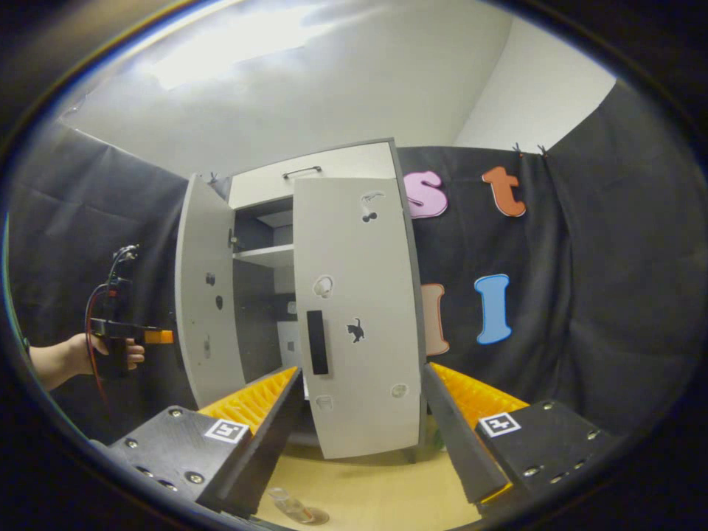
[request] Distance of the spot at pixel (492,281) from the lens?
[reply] 83.2cm
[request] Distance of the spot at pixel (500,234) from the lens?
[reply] 85.2cm
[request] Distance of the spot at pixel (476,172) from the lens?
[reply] 90.9cm
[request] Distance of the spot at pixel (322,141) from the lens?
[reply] 212.9cm
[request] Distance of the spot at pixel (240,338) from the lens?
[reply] 60.3cm
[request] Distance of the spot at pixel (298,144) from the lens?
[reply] 211.9cm
